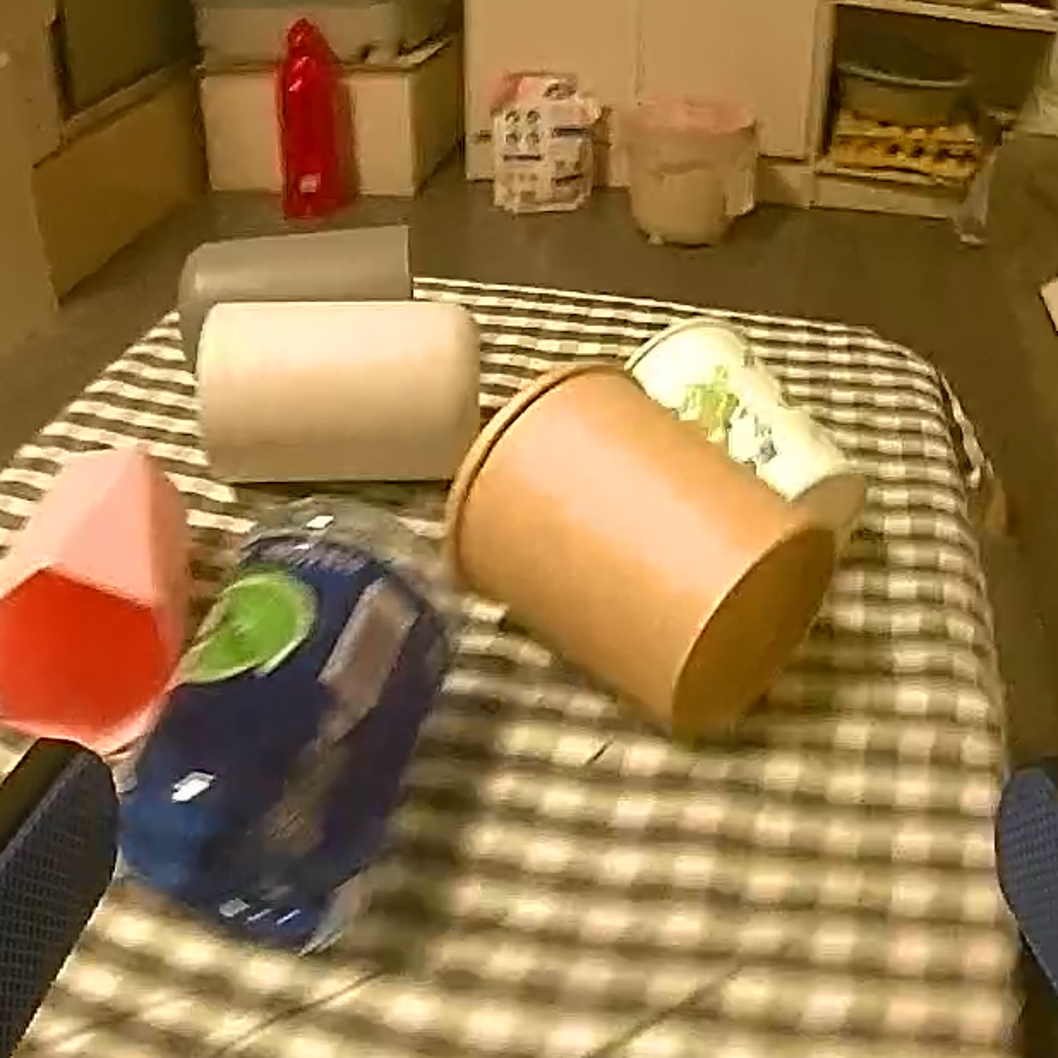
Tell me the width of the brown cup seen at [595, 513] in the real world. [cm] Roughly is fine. 7 centimetres
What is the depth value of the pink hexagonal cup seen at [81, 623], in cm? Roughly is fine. 27 centimetres
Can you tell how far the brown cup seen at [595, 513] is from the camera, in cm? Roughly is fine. 29 centimetres
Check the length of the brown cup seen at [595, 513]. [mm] 110 millimetres
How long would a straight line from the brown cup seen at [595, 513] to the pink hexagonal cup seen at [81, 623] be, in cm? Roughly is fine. 15 centimetres
